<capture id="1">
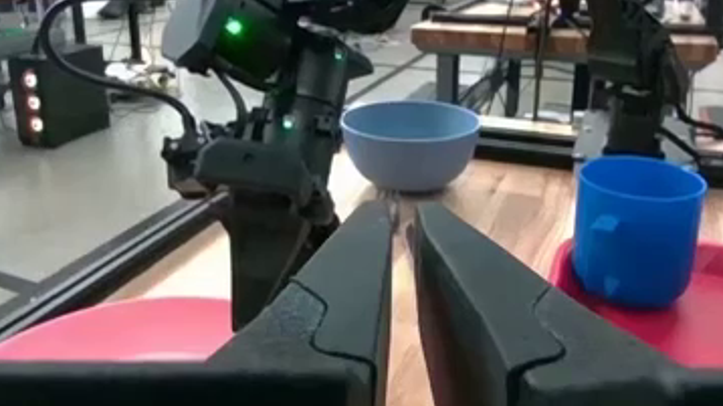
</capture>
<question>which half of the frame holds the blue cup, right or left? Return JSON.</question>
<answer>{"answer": "right"}</answer>
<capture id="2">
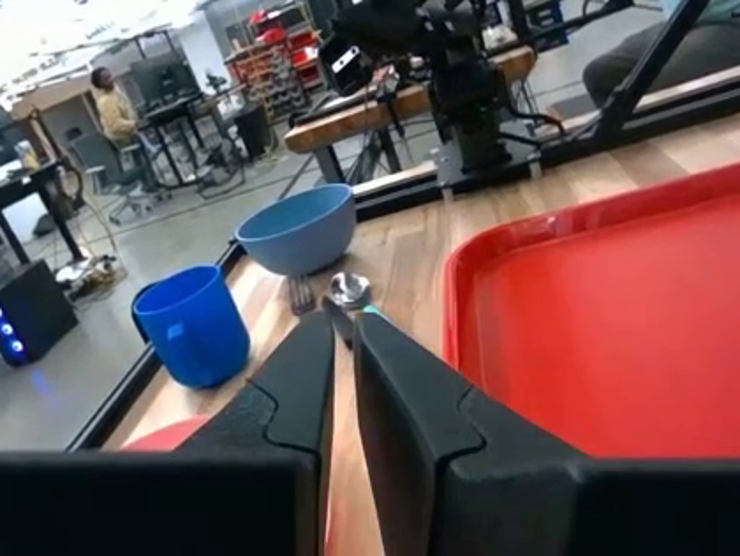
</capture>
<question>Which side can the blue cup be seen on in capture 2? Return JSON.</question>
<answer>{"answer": "left"}</answer>
